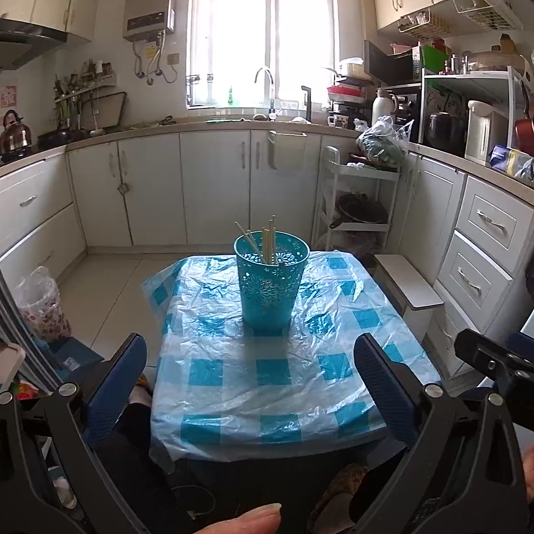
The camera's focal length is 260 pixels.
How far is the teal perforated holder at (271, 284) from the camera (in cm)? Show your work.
Actual size ≈ 10.9 cm
Edges: (239, 285), (301, 278)
Apparent size = √((301 - 239)² + (285 - 278)²) = 62 px
Depth = focal length × actual size / apparent size = 260 × 10.9 / 62 = 45.7 cm
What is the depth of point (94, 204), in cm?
136.9
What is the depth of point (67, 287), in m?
1.247
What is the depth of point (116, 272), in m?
1.402
